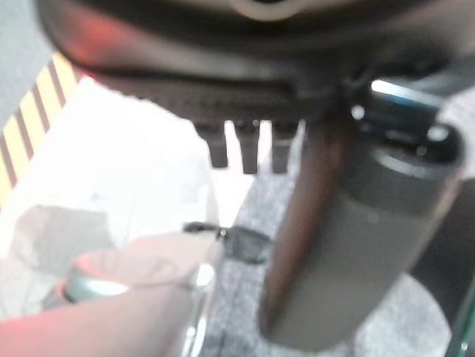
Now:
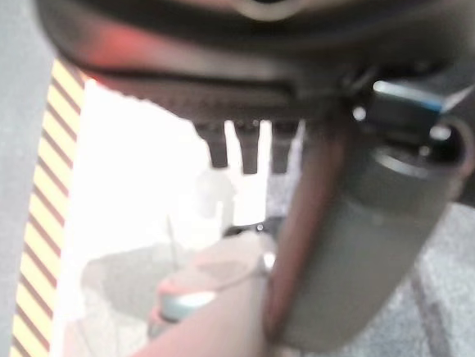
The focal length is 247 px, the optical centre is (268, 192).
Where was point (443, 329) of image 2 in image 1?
out of view
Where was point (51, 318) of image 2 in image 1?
out of view
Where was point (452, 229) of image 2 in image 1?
[401, 298]
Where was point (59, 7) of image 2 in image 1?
on the gripper
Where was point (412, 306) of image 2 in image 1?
out of view
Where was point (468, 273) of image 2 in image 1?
[401, 346]
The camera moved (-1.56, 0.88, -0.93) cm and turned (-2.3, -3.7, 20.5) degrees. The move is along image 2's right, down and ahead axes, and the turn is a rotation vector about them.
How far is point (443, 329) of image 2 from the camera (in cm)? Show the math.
In image 1: out of view, so can't triangulate
Depth ≈ 51.7 cm
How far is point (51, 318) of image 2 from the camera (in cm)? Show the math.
In image 1: out of view, so can't triangulate
Depth ≈ 47.4 cm
